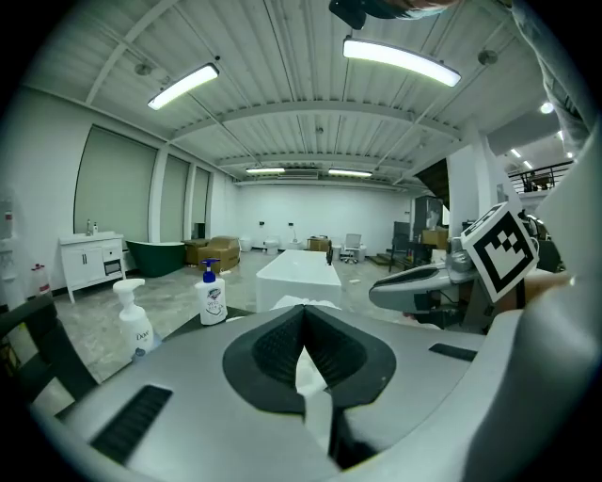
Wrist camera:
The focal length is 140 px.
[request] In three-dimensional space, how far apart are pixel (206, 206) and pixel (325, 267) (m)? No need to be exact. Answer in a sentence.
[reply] I get 4.2 meters.
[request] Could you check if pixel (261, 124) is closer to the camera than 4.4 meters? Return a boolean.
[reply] True
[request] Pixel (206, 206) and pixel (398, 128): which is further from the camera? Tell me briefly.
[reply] Pixel (206, 206).
